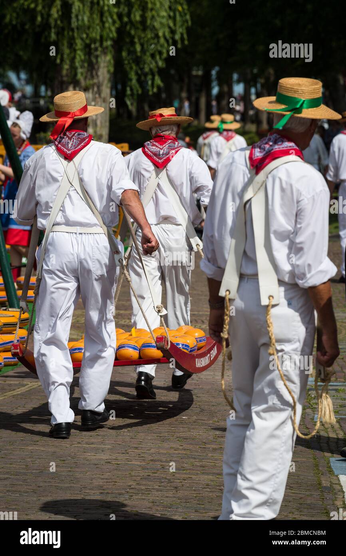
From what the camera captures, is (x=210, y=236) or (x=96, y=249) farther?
(x=96, y=249)

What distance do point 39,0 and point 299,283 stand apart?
28859mm

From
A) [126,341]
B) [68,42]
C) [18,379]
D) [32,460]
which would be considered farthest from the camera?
[68,42]

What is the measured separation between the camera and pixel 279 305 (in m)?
7.56

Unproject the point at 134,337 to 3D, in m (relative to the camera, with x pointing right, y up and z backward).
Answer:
(-0.30, -0.47, -13.81)

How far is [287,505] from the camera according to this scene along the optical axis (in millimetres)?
9148

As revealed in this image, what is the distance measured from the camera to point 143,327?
14.6 meters

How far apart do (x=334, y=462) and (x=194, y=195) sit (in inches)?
176

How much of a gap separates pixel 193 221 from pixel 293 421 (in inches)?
280

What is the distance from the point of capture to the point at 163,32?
128ft

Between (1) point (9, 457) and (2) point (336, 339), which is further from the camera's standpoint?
(1) point (9, 457)

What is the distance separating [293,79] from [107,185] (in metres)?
3.81

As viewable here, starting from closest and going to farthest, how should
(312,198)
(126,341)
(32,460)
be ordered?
(312,198) < (32,460) < (126,341)

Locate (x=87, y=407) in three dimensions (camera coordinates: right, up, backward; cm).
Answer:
(-61, -92, -1234)

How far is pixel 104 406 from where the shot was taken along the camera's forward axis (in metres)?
13.2

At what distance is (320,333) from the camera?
7730 millimetres

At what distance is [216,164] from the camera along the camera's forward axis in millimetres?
36281

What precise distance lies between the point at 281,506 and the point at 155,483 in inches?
41.7

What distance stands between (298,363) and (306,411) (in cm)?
563

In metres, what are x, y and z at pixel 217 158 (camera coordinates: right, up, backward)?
(0.92, 2.48, -36.06)

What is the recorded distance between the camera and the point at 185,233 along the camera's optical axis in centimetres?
1444

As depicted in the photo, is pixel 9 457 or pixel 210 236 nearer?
pixel 210 236

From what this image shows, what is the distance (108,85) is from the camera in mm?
39000
